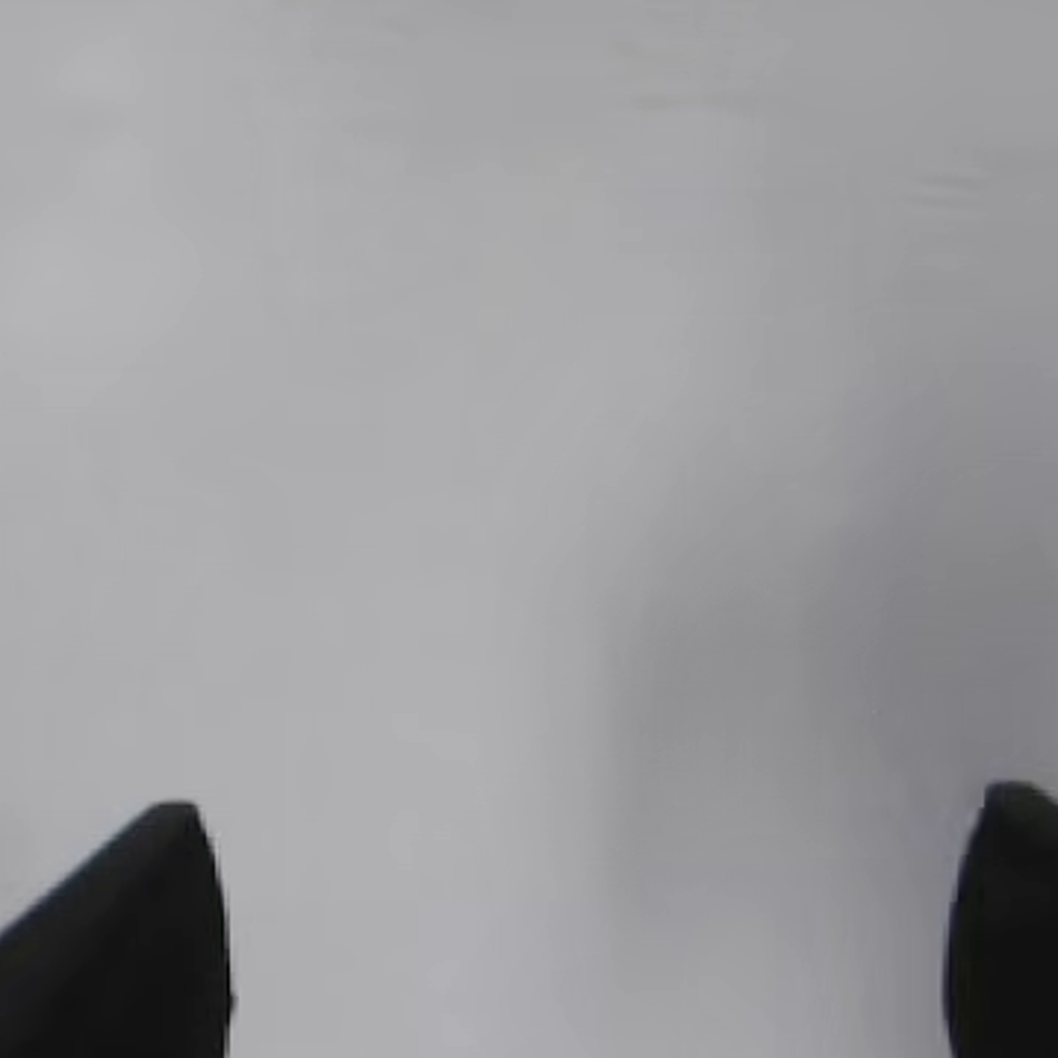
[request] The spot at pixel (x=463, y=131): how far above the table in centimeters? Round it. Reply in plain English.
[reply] It's 0cm up.
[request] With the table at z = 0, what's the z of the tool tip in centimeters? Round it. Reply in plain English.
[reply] The tips are 19cm up.
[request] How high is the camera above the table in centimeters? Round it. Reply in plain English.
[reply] The camera is at 30cm.
